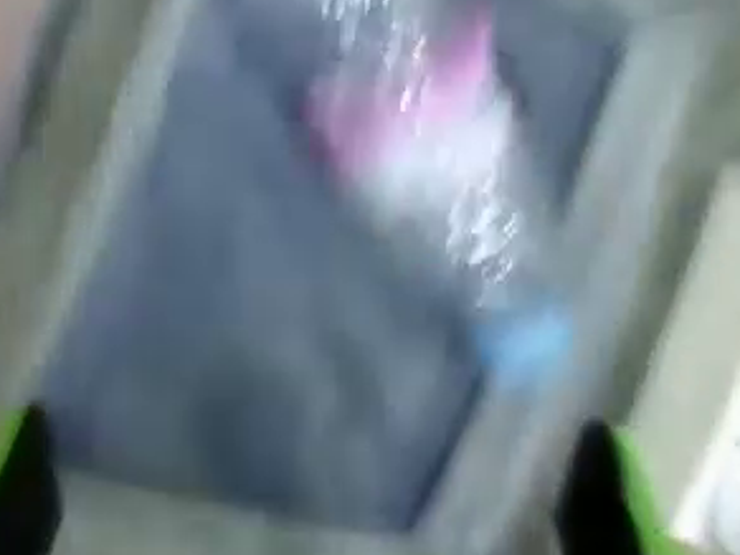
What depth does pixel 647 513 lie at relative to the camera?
0.12 m

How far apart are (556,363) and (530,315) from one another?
2.01 inches

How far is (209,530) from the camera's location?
0.939 ft

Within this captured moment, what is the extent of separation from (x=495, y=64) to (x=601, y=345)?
110 mm

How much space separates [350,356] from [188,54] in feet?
0.37

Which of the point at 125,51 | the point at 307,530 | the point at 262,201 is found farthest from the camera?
the point at 307,530

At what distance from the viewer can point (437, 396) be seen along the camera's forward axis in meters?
0.32

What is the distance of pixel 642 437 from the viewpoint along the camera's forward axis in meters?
0.30

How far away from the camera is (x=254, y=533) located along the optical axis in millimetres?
296

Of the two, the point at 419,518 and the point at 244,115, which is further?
the point at 419,518

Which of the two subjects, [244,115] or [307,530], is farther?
[307,530]

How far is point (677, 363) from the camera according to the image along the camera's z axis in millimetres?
300

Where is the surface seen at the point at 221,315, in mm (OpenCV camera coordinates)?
(-45, 12, 279)

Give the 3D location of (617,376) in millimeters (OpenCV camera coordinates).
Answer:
(90, 36, 327)

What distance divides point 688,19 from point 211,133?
7.13 inches

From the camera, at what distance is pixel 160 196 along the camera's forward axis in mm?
261

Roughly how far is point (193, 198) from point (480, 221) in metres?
0.08

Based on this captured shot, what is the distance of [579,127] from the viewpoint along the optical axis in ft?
1.06

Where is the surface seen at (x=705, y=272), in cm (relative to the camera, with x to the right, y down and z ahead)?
(11.5, -0.1, 30.1)

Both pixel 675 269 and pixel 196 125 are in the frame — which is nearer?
pixel 196 125

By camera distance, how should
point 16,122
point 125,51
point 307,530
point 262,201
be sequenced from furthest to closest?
1. point 307,530
2. point 262,201
3. point 16,122
4. point 125,51

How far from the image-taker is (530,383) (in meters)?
0.34

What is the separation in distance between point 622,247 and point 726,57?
0.264ft
